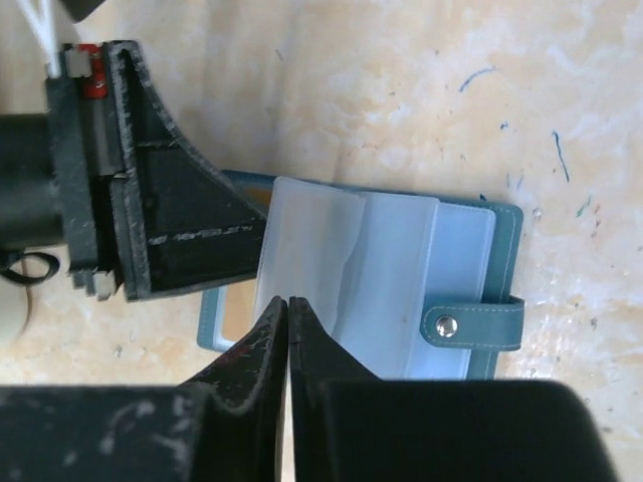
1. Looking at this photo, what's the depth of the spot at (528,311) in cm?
Approximately 21.3 cm.
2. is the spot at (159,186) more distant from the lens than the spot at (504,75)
No.
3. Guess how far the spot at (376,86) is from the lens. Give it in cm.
Approximately 22.8 cm.
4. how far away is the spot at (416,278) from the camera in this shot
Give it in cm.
Approximately 19.5 cm.
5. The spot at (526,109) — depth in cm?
Approximately 21.1 cm.
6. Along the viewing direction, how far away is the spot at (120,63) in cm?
Approximately 15.4 cm.
